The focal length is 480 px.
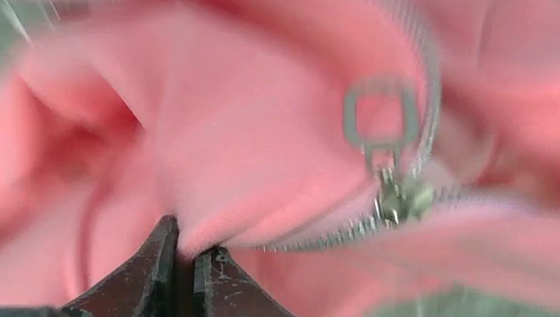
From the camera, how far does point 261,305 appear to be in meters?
0.081

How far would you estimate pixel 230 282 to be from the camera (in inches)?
3.62

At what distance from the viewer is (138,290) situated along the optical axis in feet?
0.281

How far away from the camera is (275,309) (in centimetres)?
8.0

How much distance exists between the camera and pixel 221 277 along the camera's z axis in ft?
0.309

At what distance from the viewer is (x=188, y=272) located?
11.4 cm

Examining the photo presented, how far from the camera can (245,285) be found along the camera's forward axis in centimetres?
9.1

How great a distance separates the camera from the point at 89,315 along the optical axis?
0.071 metres
